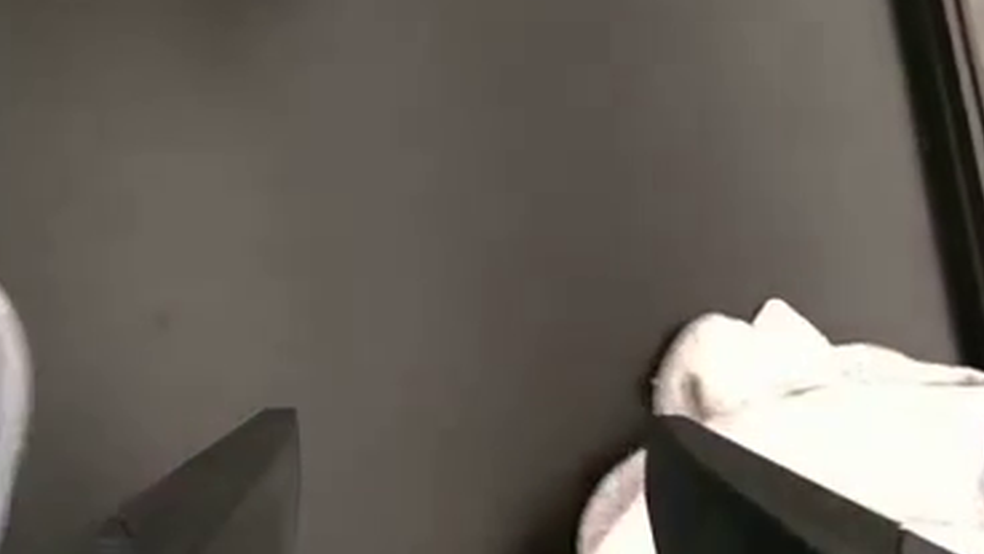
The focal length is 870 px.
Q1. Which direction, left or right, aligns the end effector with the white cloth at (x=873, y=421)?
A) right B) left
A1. A)

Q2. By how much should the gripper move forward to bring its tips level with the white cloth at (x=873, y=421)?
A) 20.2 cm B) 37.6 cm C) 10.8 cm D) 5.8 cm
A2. A)

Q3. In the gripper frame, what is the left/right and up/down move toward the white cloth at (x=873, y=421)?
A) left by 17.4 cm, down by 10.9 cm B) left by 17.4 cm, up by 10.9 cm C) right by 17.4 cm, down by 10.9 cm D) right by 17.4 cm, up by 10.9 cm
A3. C)

